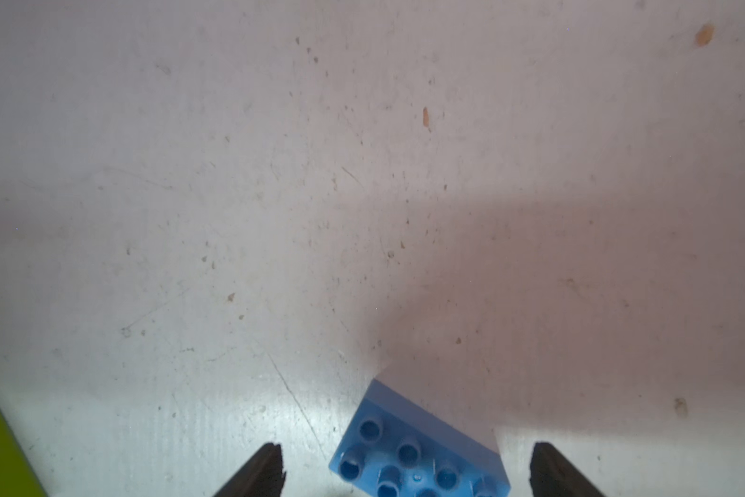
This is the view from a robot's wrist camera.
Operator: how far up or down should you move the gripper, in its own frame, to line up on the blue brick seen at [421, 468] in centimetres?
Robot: 2.8 cm down
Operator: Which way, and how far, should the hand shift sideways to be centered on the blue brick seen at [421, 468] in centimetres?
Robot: 0.8 cm to the right
